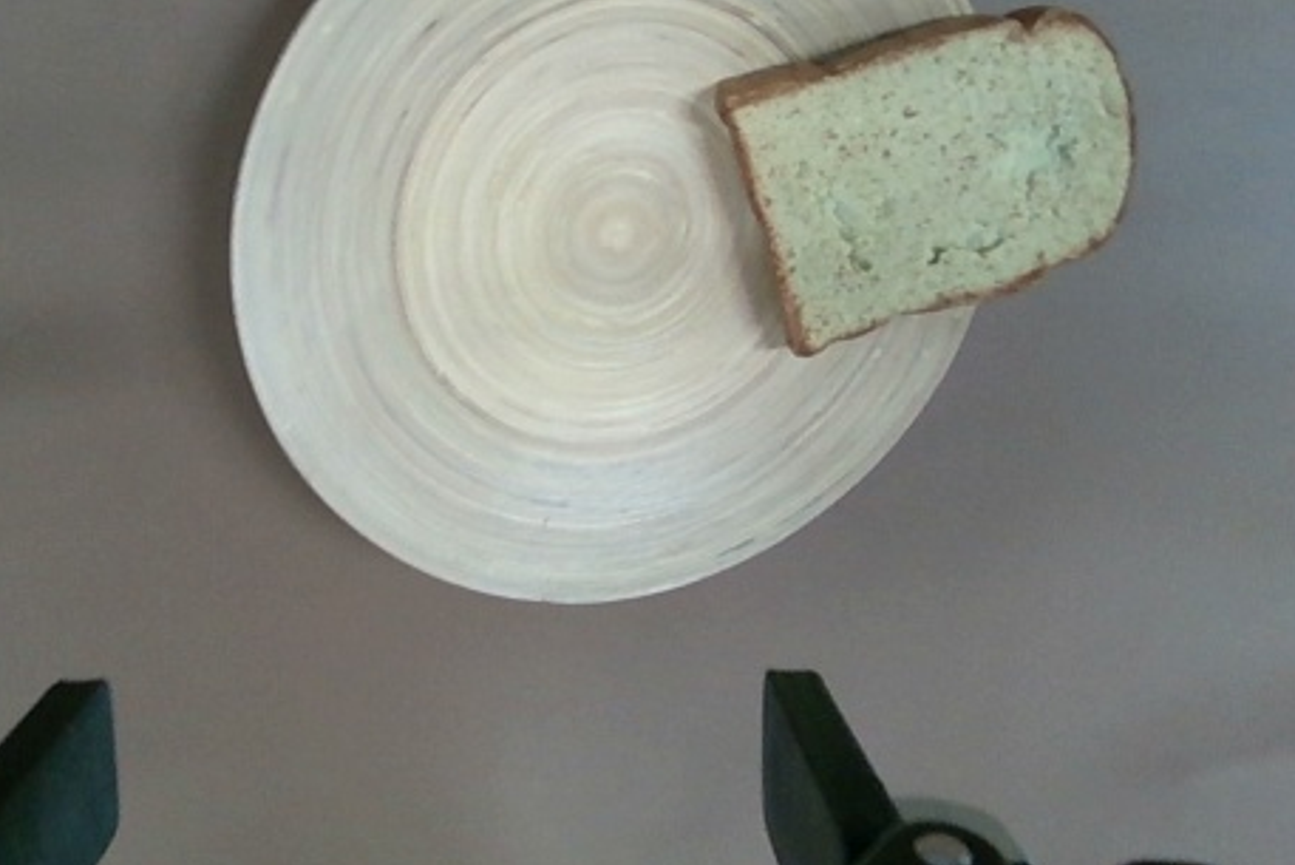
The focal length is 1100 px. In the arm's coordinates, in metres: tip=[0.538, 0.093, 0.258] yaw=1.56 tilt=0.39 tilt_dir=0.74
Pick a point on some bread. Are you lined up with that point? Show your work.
Bread: at (936, 163)
Where the gripper would land: (294, 225)
Offset right in the image ≈ 0.237 m
Offset up in the image ≈ 0.007 m
Image right, in the arm's axes = (cos(yaw), sin(yaw)) = (cos(1.56), sin(1.56)) = (0.011, 1.000)
Image up, in the arm's axes = (-sin(yaw), cos(yaw)) = (-1.000, 0.011)
Move = offset right · image right + offset up · image up = 0.237 · (0.011, 1.000) + 0.007 · (-1.000, 0.011) = (-0.004, 0.237) m
Target = tip + move = (0.538, 0.093) + (-0.004, 0.237) = (0.534, 0.330) m
Distance to move = √((-0.004)² + 0.237²) = 0.237 m
Lined up (within 0.02 m)? 0.237 ≥ 0.02, so no
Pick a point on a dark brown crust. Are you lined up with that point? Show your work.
Dark brown crust: at (896, 43)
Where the gripper would land: (294, 225)
Offset right in the image ≈ 0.220 m
Offset up in the image ≈ 0.050 m
Image right, in the arm's axes = (cos(yaw), sin(yaw)) = (cos(1.56), sin(1.56)) = (0.011, 1.000)
Image up, in the arm's axes = (-sin(yaw), cos(yaw)) = (-1.000, 0.011)
Move = offset right · image right + offset up · image up = 0.220 · (0.011, 1.000) + 0.050 · (-1.000, 0.011) = (-0.048, 0.221) m
Target = tip + move = (0.538, 0.093) + (-0.048, 0.221) = (0.490, 0.314) m
Distance to move = √((-0.048)² + 0.221²) = 0.226 m
Lined up (within 0.02 m)? 0.226 ≥ 0.02, so no
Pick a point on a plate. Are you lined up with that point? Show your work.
Plate: at (508, 310)
Where the gripper would land: (294, 225)
Offset right in the image ≈ 0.080 m
Offset up in the image ≈ -0.049 m
Image right, in the arm's axes = (cos(yaw), sin(yaw)) = (cos(1.56), sin(1.56)) = (0.011, 1.000)
Image up, in the arm's axes = (-sin(yaw), cos(yaw)) = (-1.000, 0.011)
Move = offset right · image right + offset up · image up = 0.080 · (0.011, 1.000) + (-0.049) · (-1.000, 0.011) = (0.050, 0.079) m
Target = tip + move = (0.538, 0.093) + (0.050, 0.079) = (0.588, 0.172) m
Distance to move = √(0.050² + 0.079²) = 0.093 m
Lined up (within 0.02 m)? 0.093 ≥ 0.02, so no
